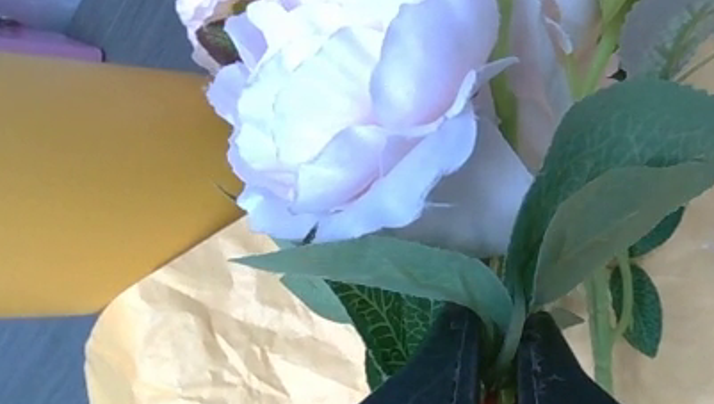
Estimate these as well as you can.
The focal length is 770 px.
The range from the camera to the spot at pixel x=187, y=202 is 0.369 meters.
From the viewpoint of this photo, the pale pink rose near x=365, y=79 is 0.110 meters away.
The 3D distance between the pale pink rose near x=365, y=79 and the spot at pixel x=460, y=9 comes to 0.016 meters.
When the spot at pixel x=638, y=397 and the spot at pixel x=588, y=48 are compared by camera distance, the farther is the spot at pixel x=638, y=397.
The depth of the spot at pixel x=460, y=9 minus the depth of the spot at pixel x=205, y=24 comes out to -0.240 meters.
